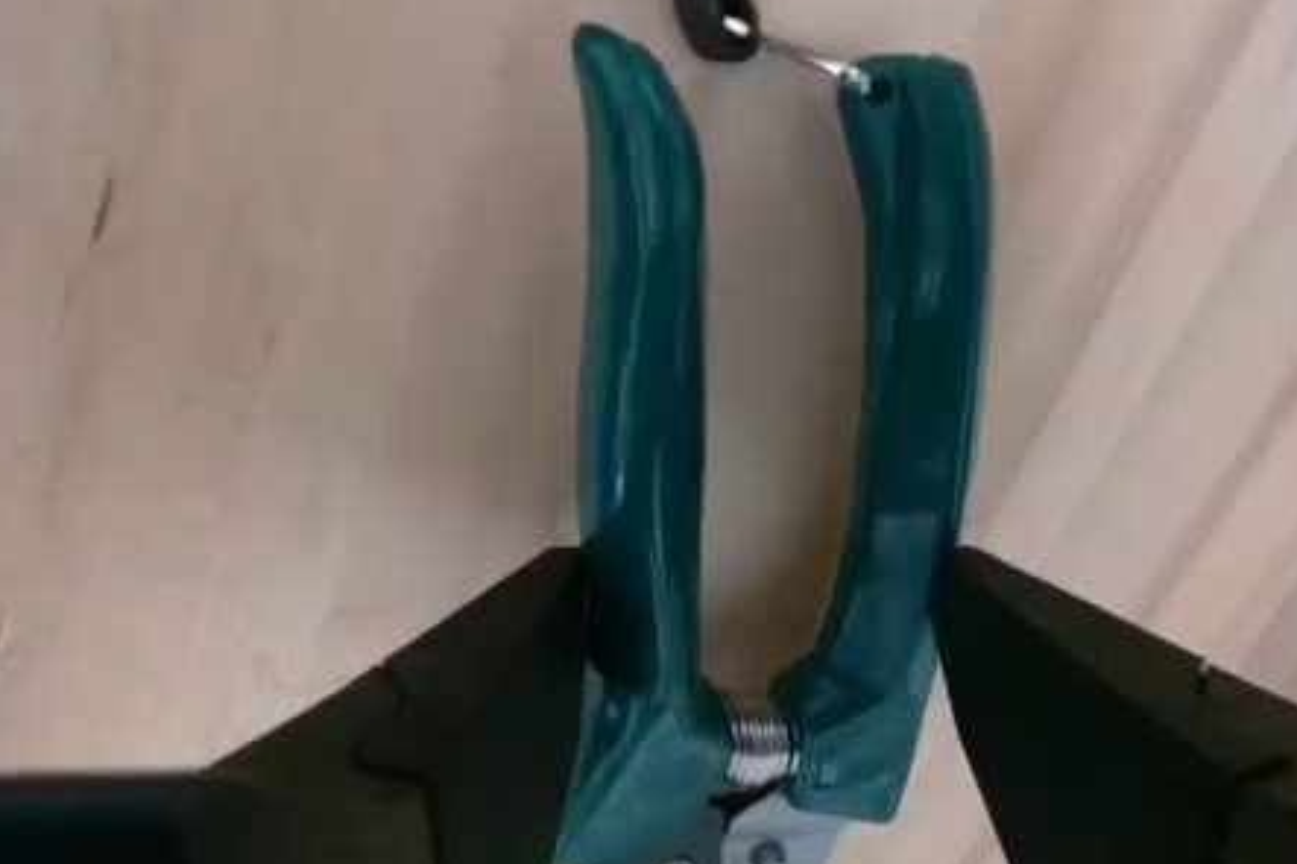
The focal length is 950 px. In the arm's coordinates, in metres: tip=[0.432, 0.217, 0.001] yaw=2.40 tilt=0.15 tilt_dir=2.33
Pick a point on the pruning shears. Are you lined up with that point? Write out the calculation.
Pruning shears: pixel (645, 426)
Going straight down, the gripper lands at: (749, 555)
Offset right in the image ≈ -0.014 m
Offset up in the image ≈ 0.025 m
Image right, in the arm's axes = (cos(yaw), sin(yaw)) = (cos(2.40), sin(2.40)) = (-0.737, 0.675)
Image up, in the arm's axes = (-sin(yaw), cos(yaw)) = (-0.675, -0.737)
Move = offset right × image right + offset up × image up = -0.014 × (-0.737, 0.675) + 0.025 × (-0.675, -0.737) = (-0.007, -0.028) m
Goal = tip + move = (0.432, 0.217) + (-0.007, -0.028) = (0.425, 0.189) m
Distance to move = √((-0.007)² + (-0.028)²) = 0.029 m
Lined up (within 0.02 m)? 0.029 ≥ 0.02, so no
